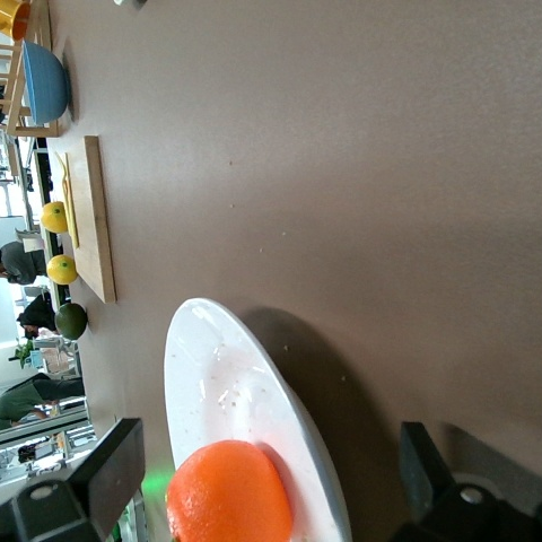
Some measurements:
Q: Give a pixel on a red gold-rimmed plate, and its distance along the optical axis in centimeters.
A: No red gold-rimmed plate in view, so I can't say.
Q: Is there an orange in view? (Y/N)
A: Y
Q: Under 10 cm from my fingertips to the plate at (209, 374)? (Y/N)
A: N
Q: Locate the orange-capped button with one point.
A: No orange-capped button in view, so I can't say.
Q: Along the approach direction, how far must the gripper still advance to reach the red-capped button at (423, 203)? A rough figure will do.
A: The camera can't see the red-capped button from here.
